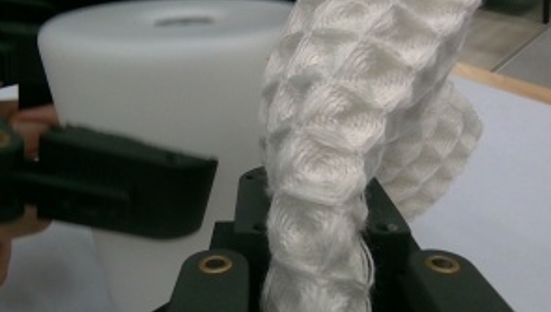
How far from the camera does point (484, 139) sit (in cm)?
33.1

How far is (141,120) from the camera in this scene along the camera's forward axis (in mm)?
129

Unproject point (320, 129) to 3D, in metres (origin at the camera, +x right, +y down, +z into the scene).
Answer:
(0.008, -0.005, 0.075)

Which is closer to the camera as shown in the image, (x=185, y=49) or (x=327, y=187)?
(x=327, y=187)

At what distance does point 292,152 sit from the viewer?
7.5 centimetres

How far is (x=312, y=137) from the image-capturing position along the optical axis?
7.4 cm

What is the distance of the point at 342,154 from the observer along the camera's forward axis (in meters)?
0.073

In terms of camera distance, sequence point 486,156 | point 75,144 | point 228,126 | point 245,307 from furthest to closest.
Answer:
1. point 486,156
2. point 228,126
3. point 75,144
4. point 245,307

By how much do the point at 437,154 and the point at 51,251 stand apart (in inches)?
8.32

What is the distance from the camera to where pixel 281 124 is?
0.080 meters

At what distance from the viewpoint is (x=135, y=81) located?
12.4 cm

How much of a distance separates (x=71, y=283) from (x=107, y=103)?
5.12 inches

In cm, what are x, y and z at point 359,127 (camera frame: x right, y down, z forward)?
(1.5, -0.5, 7.5)

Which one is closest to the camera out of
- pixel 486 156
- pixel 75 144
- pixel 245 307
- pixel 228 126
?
pixel 245 307

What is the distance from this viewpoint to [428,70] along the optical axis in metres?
0.082

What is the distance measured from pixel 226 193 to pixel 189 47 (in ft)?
0.169

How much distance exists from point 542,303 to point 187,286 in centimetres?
21.2

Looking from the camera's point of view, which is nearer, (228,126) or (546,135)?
(228,126)

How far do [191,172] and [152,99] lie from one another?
2.6 cm

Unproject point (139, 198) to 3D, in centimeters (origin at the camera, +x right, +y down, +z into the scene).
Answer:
(-4.3, 1.3, 12.6)

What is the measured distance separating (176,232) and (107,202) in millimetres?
25

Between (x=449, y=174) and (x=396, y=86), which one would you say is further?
(x=449, y=174)

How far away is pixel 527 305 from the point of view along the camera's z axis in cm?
20.4
